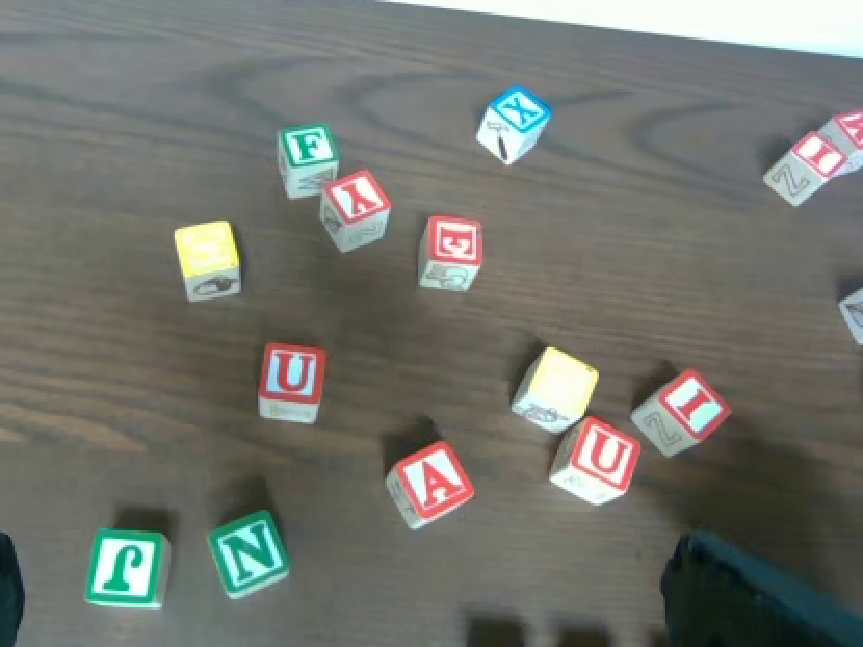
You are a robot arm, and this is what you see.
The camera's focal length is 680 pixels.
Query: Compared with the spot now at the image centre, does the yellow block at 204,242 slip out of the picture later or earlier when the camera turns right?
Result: earlier
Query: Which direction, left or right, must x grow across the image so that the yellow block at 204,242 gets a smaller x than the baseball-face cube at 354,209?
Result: right
